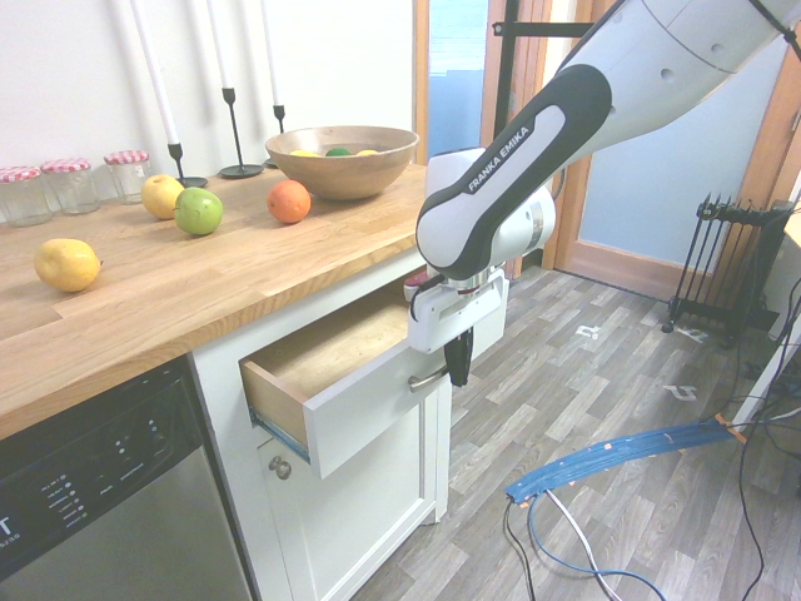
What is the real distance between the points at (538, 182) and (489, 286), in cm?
30.8
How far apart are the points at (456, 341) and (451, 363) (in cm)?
4.7
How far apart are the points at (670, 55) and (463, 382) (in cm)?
50.1
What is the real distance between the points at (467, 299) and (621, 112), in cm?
34.8
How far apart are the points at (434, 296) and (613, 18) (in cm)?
35.5
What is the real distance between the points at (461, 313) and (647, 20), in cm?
40.6
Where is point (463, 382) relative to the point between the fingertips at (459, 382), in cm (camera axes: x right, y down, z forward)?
0.4, -0.2, -1.2
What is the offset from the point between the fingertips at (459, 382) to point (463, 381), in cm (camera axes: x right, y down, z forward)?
0.4, -0.4, -1.3
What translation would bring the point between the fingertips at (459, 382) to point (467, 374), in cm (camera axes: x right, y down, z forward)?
1.1, -1.3, -0.8
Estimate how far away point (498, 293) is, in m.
0.760
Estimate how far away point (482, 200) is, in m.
0.482
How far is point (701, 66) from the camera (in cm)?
37.9
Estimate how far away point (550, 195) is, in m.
0.578
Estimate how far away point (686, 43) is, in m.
0.371
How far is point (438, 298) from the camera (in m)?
0.646
